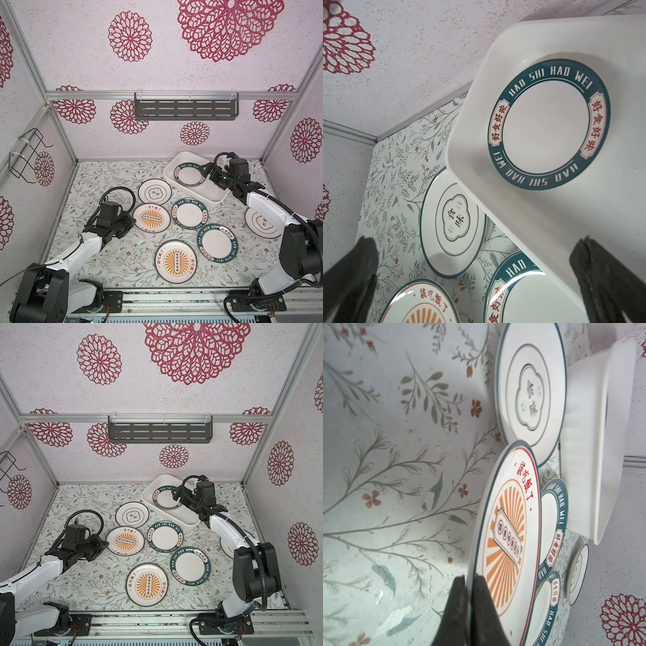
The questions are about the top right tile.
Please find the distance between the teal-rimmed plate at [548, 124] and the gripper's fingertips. 25.1 centimeters
